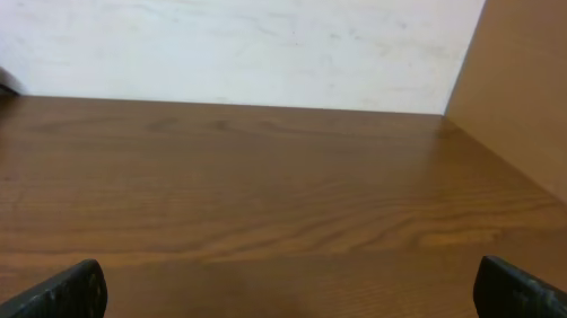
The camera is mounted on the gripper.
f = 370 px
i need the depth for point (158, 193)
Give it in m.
Its depth is about 0.378 meters.

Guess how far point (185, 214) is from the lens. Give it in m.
The depth is 0.355 meters.

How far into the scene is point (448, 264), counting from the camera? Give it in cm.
35.0 centimeters or so.

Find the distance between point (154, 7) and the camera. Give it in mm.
Around 500 millimeters.

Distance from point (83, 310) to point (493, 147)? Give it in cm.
65.4 centimeters or so.

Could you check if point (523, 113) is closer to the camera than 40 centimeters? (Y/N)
N.

